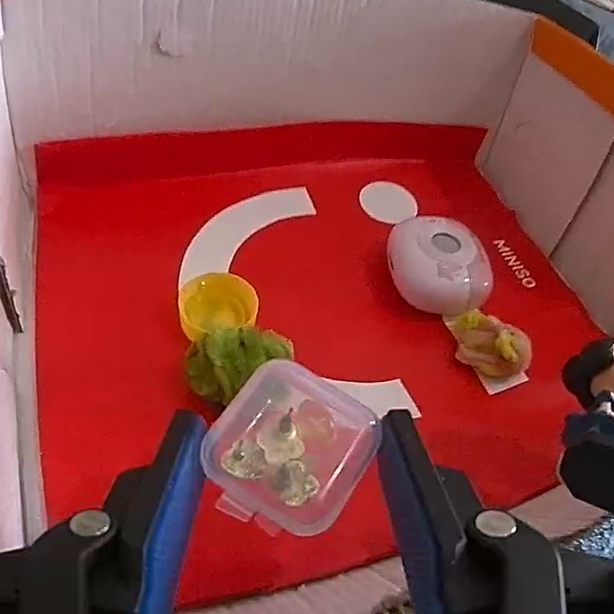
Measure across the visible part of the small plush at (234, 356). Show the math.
Actual size ~ 3.3 cm
Edge pixels: (190, 387), (270, 332)
Size in pixels = sqrt((270 - 190)**2 + (387 - 332)**2) = 97 px
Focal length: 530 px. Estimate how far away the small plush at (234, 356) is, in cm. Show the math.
Depth = focal length * actual size / size in pixels = 530 * 3.3 / 97 = 18.0 cm
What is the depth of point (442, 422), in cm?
18.9
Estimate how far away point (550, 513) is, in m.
0.144
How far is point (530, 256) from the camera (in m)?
0.267
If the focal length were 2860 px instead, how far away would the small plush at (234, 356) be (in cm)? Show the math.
Depth = focal length * actual size / size in pixels = 2860 * 3.3 / 97 = 97.3 cm
